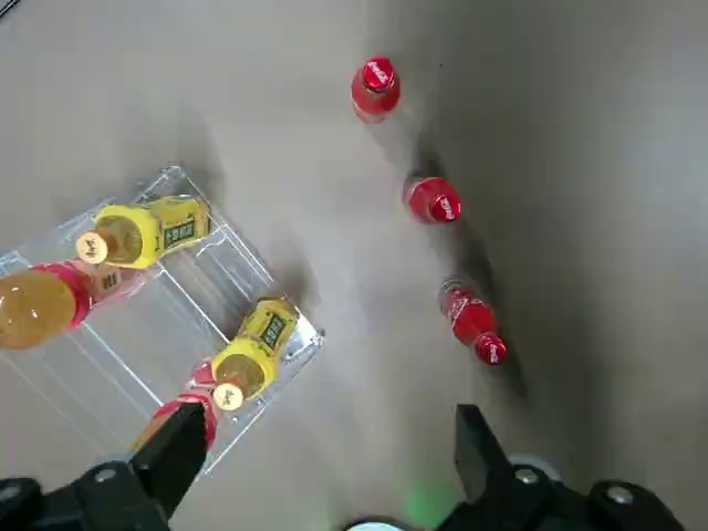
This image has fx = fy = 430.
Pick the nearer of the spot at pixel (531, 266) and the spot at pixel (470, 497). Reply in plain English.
The spot at pixel (470, 497), it seems.
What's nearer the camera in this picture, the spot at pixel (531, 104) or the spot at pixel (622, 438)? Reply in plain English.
The nearer one is the spot at pixel (531, 104).
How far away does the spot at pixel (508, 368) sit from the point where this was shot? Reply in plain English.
0.631 m or so.
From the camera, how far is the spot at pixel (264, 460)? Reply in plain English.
Around 0.678 m.
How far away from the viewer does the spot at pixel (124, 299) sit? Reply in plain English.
Approximately 0.615 m.
